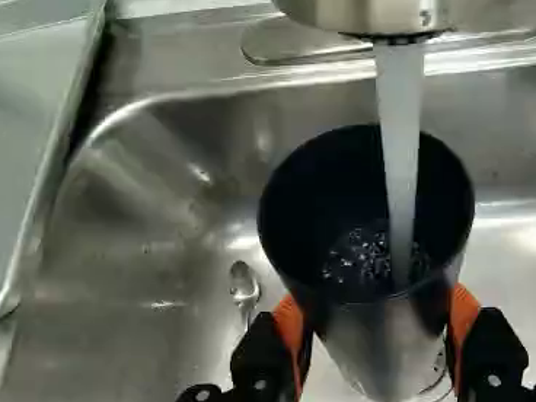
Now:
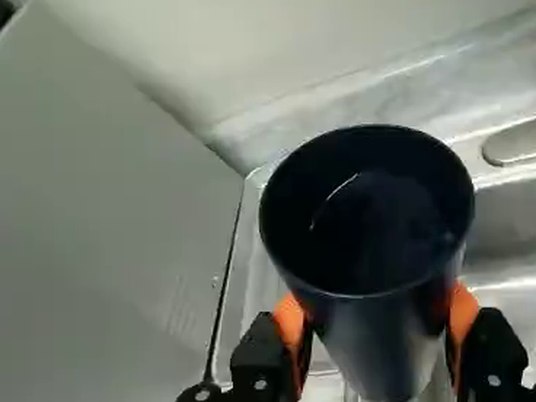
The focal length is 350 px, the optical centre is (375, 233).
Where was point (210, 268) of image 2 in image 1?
out of view
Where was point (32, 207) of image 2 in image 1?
out of view
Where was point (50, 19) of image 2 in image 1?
out of view
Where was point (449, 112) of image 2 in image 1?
out of view
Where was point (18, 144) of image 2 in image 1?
out of view
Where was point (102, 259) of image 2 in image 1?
out of view
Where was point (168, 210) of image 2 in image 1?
out of view
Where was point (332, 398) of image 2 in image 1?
out of view
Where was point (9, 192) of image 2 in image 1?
out of view
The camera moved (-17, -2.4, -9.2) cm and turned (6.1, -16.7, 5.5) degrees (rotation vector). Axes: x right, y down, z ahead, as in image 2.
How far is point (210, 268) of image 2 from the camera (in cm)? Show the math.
In image 1: out of view, so can't triangulate
Depth ≈ 44.5 cm
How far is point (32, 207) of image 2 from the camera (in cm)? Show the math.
In image 1: out of view, so can't triangulate
Depth ≈ 27.7 cm
